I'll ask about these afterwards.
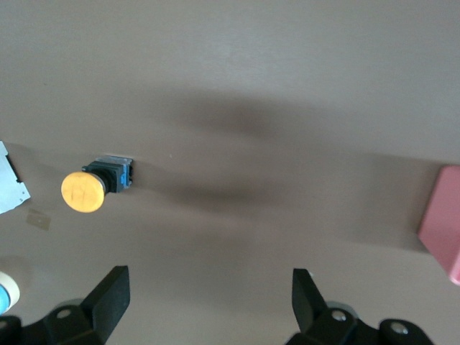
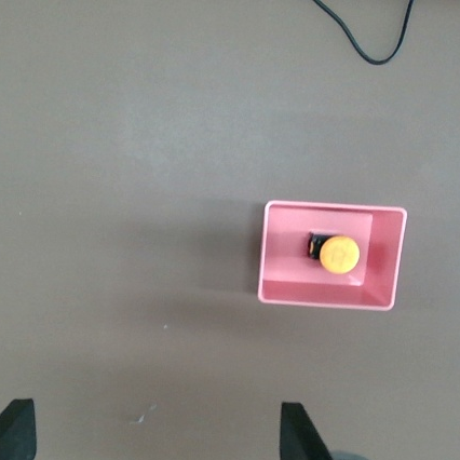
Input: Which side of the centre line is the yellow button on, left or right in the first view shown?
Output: left
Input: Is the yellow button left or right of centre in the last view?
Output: right
